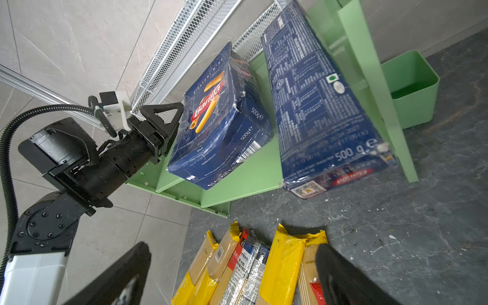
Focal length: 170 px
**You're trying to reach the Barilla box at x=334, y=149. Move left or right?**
For the Barilla box at x=334, y=149, it's right.

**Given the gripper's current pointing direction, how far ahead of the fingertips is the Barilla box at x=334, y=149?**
Approximately 4.1 centimeters.

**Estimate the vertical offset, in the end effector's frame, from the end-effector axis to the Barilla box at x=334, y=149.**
Go 3.7 centimeters up.

